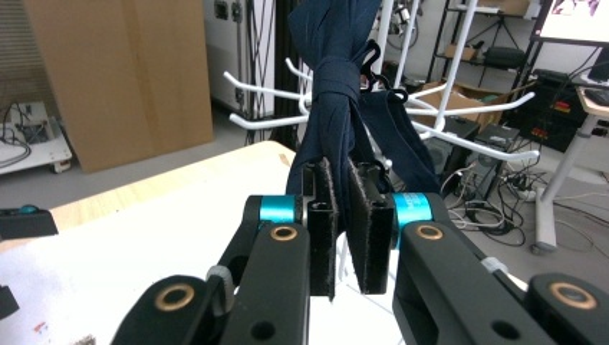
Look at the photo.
What's the depth to the spot at (x=321, y=270)? Answer in a sentence. The depth of the spot at (x=321, y=270) is 3.3 inches.
Is the spot at (x=20, y=302) located more distant from the camera compared to the spot at (x=552, y=217)? No.
Which one is farther, camera-wise: the cloth or the spot at (x=332, y=318)? Answer in a sentence. If something is missing from the image, reply "NOT_FOUND". Of the cloth and the spot at (x=332, y=318), the more remote from the camera is the spot at (x=332, y=318).
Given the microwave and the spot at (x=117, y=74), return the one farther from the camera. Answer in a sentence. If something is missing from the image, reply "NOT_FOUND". NOT_FOUND
